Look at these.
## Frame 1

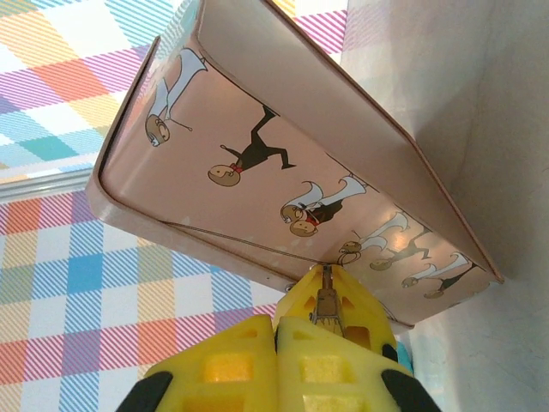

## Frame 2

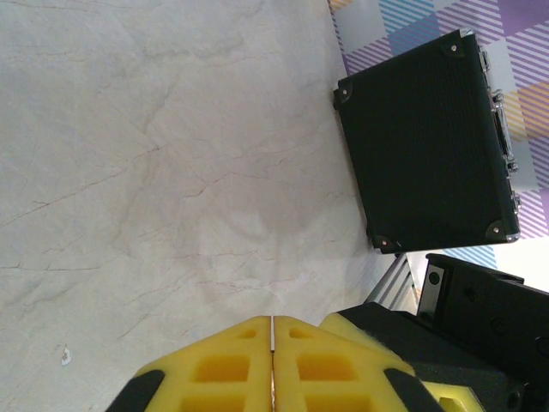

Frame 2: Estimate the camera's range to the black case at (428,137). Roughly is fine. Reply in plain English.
The black case at (428,137) appears at a camera distance of 48 centimetres.
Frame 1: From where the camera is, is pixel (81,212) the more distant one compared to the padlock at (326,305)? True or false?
true
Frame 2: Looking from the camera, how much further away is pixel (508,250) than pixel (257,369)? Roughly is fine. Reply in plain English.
Relative to the camera, pixel (508,250) is deeper than pixel (257,369) by 56 centimetres.
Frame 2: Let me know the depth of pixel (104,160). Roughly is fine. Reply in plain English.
In camera coordinates, pixel (104,160) has a depth of 24 centimetres.
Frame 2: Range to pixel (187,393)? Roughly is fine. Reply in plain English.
Seen from the camera, pixel (187,393) lies at a depth of 6 centimetres.
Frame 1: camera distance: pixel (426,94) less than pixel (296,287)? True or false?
false
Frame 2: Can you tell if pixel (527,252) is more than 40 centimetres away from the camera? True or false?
true
